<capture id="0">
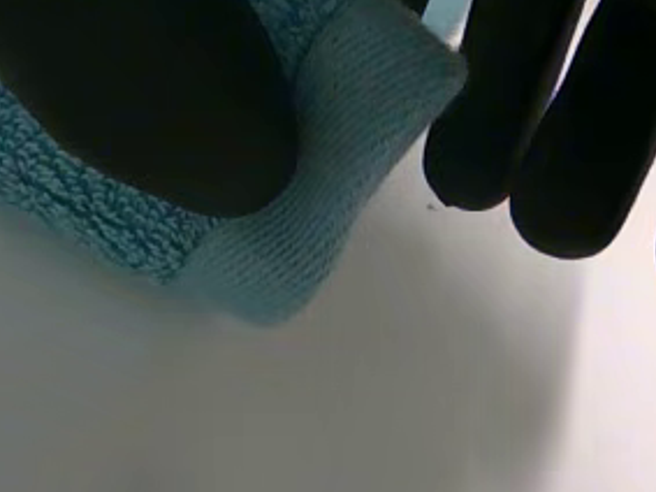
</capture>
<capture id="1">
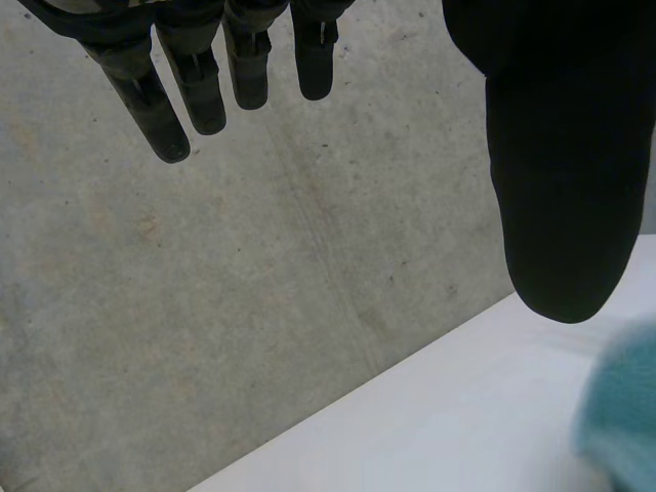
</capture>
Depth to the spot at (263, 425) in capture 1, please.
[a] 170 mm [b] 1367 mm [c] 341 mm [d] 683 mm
d
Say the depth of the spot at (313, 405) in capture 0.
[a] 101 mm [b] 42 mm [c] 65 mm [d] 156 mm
d
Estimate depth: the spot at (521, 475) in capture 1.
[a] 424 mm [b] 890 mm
a
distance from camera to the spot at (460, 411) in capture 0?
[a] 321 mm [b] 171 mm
b
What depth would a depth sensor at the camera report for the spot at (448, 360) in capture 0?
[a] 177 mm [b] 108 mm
a
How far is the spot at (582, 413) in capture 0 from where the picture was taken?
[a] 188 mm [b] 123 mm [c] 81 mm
a
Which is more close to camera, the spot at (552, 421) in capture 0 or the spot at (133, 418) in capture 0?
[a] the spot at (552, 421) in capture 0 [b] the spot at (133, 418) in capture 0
b
